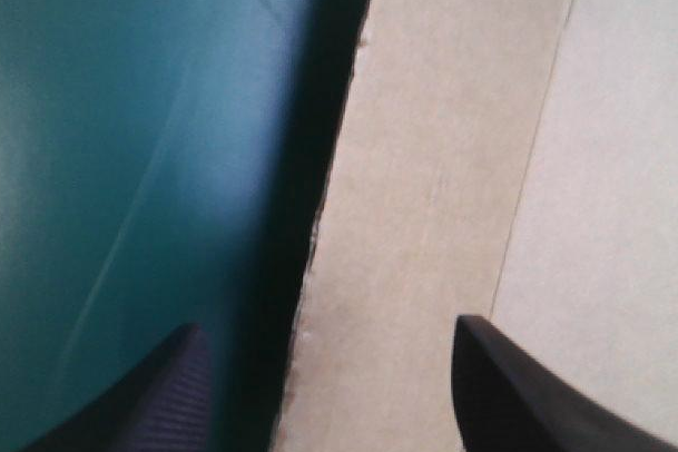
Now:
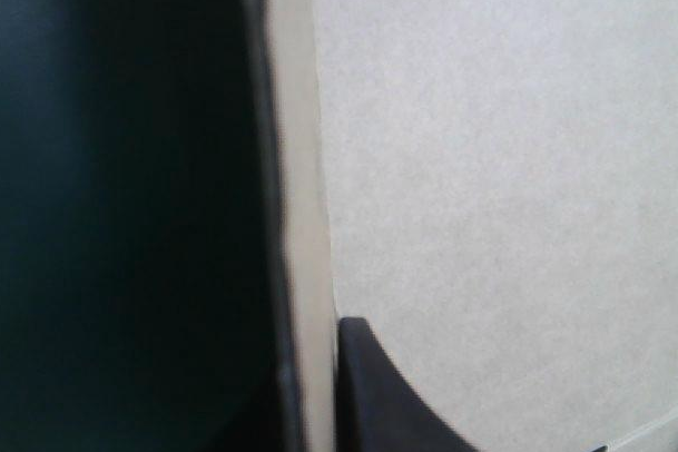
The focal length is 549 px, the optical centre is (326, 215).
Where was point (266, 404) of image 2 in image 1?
on the gripper
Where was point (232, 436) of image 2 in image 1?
on the gripper
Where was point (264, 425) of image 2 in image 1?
on the gripper
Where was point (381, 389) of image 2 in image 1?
on the gripper
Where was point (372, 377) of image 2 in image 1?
on the gripper
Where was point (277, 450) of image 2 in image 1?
on the gripper
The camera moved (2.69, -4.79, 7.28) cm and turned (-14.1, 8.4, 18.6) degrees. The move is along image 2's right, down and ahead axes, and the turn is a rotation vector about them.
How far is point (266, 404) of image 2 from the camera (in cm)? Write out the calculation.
Same point in image 1: it moves with the camera, so can't triangulate
Depth ≈ 8.2 cm
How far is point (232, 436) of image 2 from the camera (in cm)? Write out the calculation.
Same point in image 1: it moves with the camera, so can't triangulate
Depth ≈ 7.4 cm
